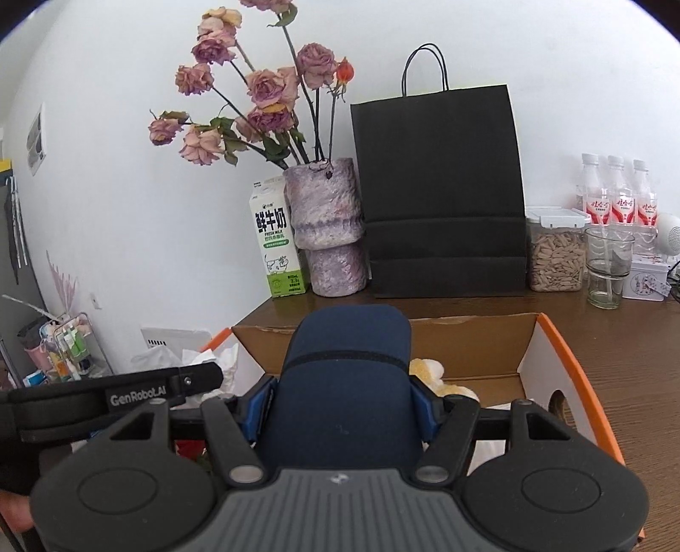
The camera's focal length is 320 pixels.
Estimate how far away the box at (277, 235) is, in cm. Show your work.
Physical span ≈ 23.0 cm
Endpoints: (264, 181), (292, 294)
Span in pixels = √((292 - 264)² + (294 - 181)²) = 116 px
Distance from the camera = focal length × physical span / span in pixels = 320 × 23.0 / 116 = 63.4 cm
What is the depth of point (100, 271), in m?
1.054
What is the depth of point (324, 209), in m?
0.497
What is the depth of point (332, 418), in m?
0.102
